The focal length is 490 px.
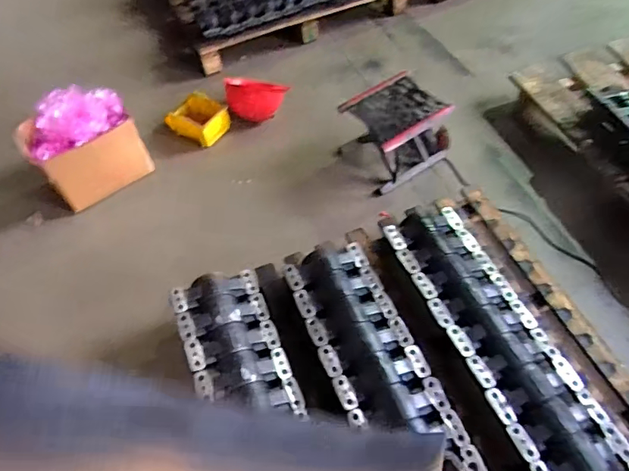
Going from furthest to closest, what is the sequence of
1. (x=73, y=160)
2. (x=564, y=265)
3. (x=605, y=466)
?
1. (x=73, y=160)
2. (x=564, y=265)
3. (x=605, y=466)

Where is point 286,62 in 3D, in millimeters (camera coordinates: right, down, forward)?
(-115, -700, 1962)

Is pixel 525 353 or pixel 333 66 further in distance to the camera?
pixel 333 66

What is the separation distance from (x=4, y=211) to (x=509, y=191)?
5.947 ft

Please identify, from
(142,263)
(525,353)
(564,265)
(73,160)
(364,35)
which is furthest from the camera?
(364,35)

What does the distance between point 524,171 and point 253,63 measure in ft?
3.749

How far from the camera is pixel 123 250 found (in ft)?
5.689

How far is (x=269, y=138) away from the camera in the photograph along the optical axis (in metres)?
1.803

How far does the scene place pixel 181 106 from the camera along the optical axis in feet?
6.179

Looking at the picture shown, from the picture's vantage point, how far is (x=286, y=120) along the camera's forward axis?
181.0 cm

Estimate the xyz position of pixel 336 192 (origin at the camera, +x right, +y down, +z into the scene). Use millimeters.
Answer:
(75, -144, 1634)

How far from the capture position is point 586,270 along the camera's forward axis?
49.55 inches

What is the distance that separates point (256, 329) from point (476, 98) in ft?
3.609

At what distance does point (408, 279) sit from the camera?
4.146 ft

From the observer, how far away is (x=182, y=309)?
49.62 inches

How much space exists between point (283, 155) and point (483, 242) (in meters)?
0.774

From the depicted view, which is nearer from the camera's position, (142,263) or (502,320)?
(502,320)

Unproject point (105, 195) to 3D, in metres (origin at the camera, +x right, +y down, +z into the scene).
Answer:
(-0.731, -0.139, 1.700)

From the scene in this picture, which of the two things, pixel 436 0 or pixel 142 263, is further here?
pixel 436 0

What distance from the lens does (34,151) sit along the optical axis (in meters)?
1.534

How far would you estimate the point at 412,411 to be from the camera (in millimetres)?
1072

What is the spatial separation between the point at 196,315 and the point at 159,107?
3.235ft

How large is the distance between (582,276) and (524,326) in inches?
9.93
